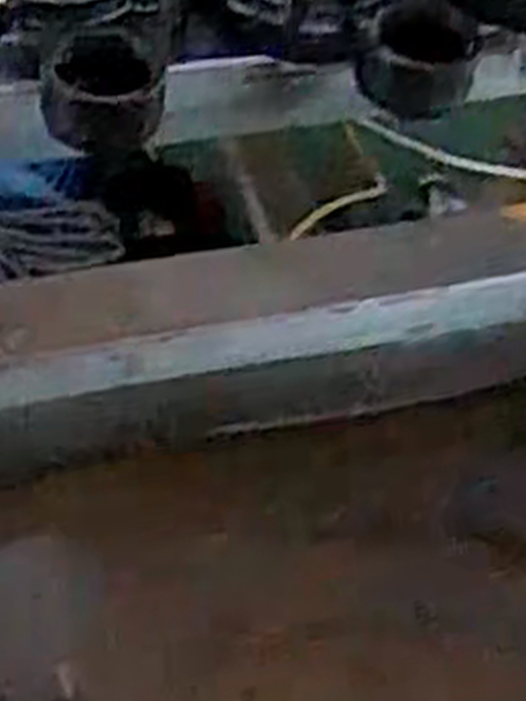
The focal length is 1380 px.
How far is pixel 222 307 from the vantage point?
600 mm

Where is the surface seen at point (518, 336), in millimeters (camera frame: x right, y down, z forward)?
(124, -8, 688)

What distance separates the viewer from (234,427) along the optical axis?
26.49 inches

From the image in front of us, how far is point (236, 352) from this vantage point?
0.617 meters

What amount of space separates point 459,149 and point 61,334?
0.416 metres

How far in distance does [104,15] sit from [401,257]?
18.6 centimetres

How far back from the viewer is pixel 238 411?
0.672m

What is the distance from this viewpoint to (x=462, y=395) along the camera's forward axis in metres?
0.697

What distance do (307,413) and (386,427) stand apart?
0.131 feet

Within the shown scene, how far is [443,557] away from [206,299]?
189 millimetres

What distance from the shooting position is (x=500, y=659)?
0.687 metres

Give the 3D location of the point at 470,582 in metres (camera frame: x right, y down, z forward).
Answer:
(0.099, 0.111, 0.690)

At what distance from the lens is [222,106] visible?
0.724 m

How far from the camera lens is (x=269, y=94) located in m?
0.722

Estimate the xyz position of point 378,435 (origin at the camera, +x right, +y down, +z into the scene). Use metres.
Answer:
(0.056, 0.041, 0.690)

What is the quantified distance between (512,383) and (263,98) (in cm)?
19.4

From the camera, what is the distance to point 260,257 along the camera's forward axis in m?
0.613
